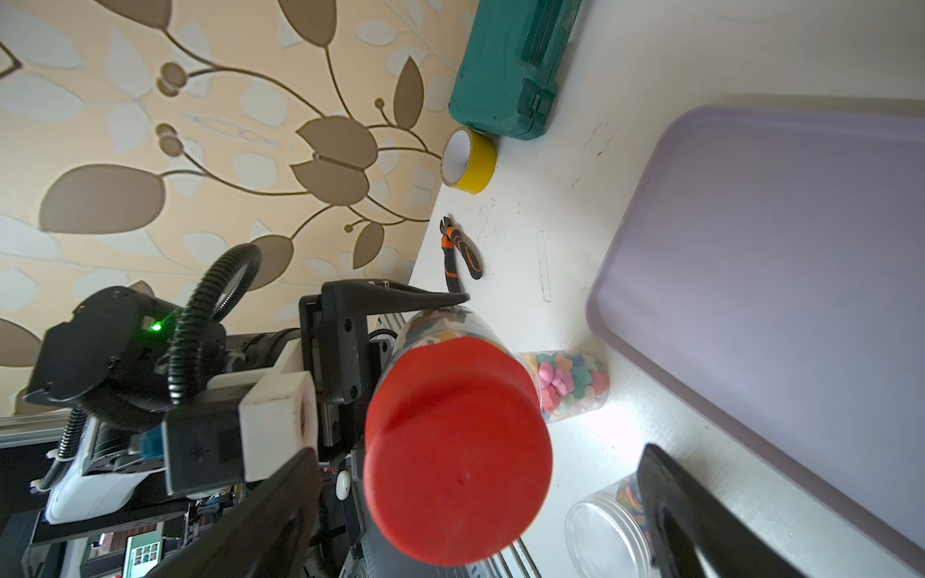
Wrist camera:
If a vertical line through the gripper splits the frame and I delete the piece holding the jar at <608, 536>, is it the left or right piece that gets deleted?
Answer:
right
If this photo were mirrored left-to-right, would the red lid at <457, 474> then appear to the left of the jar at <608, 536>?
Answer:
no
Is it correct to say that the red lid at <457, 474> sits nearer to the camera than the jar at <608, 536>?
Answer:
yes
